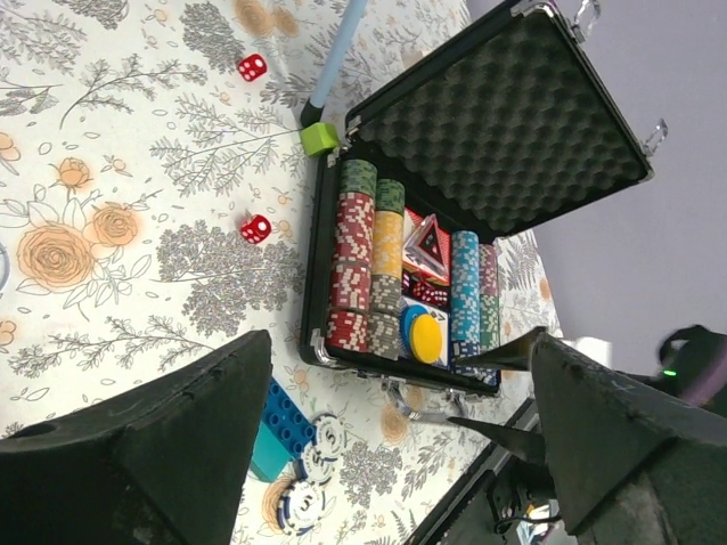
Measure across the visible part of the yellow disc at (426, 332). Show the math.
Real size: about 4.9 cm
Opposite edges: (426, 315), (426, 363)
Size in pixels = 363 - 315 = 48 px
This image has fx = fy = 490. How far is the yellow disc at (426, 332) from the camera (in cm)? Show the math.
Depth = focal length * real size / size in pixels = 490 * 4.9 / 48 = 50.0 cm
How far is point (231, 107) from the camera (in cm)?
41.5
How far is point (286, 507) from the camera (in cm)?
37.7
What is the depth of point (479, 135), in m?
0.487
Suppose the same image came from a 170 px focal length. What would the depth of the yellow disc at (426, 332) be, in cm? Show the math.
Depth = focal length * real size / size in pixels = 170 * 4.9 / 48 = 17.4 cm
